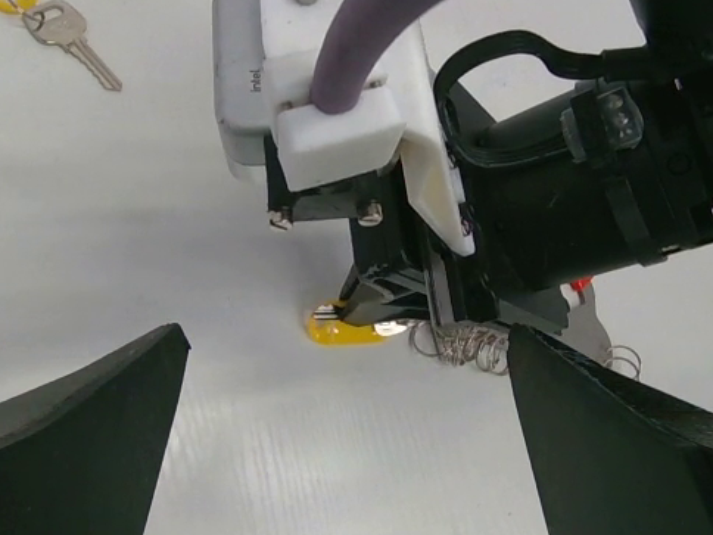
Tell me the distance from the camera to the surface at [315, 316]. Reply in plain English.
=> Depth: 27.6 cm.
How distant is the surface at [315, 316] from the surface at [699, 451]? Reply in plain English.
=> Looks like 21.5 cm.
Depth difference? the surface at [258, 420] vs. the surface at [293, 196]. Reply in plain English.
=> Close to 12.5 cm.
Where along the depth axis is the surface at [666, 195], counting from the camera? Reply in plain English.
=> The surface at [666, 195] sits about 15.0 cm away.
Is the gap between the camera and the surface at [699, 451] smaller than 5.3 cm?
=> no
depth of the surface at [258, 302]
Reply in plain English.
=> Somewhere near 27.0 cm.
